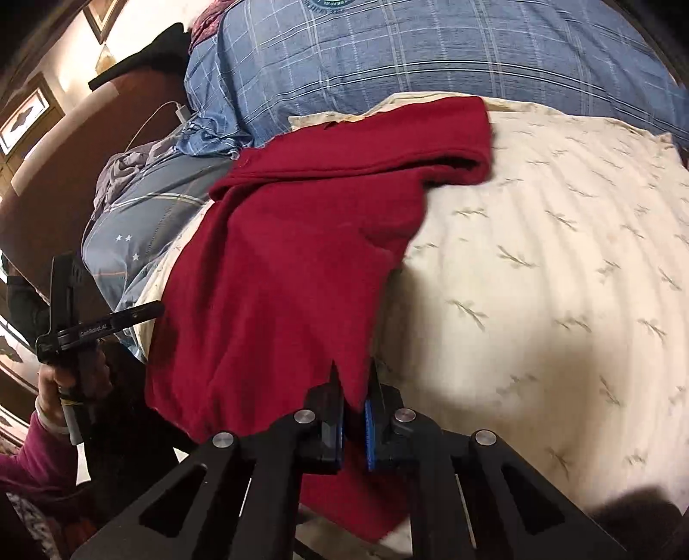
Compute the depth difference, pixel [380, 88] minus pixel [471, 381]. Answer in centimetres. 23.1
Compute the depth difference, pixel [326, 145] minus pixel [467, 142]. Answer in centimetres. 8.8
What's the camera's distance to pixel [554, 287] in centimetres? 11.4
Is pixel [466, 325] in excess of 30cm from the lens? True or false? false
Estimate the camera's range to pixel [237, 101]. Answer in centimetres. 48.0
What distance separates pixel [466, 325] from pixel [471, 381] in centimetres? 3.1
